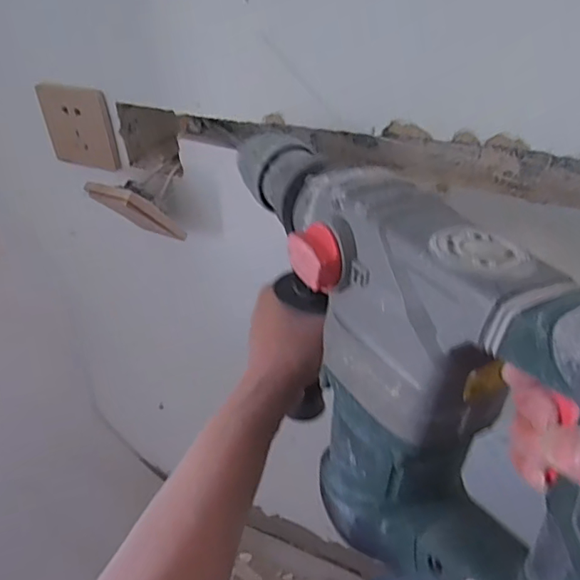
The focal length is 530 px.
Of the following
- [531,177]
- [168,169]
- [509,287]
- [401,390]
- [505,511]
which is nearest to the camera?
[509,287]

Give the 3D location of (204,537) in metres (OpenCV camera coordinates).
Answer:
(-0.054, 0.154, 0.332)

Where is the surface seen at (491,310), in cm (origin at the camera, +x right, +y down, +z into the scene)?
(8.8, 0.9, 23.2)

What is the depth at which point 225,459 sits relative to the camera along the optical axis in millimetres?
351

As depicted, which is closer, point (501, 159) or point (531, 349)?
point (531, 349)

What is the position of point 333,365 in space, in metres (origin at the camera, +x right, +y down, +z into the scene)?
(0.027, 0.046, 0.329)

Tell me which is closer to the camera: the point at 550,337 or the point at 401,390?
the point at 550,337

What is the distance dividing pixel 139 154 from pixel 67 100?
0.288ft

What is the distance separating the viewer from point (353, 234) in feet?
0.98

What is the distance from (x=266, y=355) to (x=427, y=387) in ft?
0.48

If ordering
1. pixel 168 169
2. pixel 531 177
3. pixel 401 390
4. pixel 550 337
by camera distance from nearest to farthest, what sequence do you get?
pixel 550 337 < pixel 401 390 < pixel 531 177 < pixel 168 169

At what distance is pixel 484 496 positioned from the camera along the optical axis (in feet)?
1.12

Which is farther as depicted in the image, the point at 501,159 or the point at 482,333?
the point at 501,159

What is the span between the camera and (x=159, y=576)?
1.022 ft

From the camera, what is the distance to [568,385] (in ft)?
0.67

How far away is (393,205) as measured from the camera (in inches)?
11.74

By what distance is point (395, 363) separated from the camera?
27.9 cm

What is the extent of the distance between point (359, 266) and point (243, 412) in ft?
0.46

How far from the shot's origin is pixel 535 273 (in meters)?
0.24

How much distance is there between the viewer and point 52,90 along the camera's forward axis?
548 mm

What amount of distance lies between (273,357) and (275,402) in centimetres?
3.2

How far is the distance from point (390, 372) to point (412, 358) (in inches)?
0.64

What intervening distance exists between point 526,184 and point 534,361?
0.847 ft
